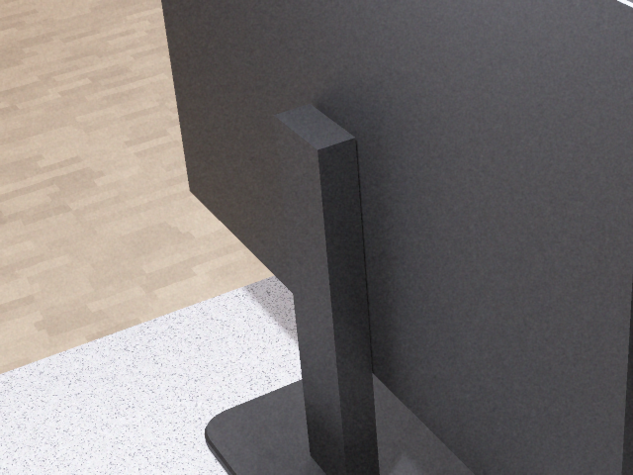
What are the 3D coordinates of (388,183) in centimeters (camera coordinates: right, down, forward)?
(4.1, -3.1, 75.6)

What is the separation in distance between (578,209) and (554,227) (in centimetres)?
2.4

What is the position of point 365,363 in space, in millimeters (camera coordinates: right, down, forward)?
(31, 81, 856)

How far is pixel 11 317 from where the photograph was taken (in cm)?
268.4

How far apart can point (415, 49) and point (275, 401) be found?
399 millimetres

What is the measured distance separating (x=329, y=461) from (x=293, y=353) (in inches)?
6.57

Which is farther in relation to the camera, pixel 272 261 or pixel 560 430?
pixel 272 261

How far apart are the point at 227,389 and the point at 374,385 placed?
0.379 feet

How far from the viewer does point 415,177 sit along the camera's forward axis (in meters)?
0.724

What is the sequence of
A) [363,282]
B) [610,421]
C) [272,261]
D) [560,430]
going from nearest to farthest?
[610,421]
[560,430]
[363,282]
[272,261]

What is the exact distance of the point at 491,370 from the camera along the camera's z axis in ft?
2.354

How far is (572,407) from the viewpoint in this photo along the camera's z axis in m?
0.654

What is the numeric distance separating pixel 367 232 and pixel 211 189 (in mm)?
263

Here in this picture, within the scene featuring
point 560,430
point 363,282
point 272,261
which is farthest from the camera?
point 272,261

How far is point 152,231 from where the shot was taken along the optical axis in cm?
292.4

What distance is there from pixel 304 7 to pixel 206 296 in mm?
1939

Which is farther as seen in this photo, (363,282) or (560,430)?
(363,282)

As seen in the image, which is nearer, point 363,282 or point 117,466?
point 363,282

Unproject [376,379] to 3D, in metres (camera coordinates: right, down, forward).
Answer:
(0.045, 0.108, 1.015)

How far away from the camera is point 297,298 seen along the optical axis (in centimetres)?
86.9

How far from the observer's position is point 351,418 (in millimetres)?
872

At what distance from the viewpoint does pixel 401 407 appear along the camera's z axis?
98.5cm

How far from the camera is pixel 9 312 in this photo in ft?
8.857
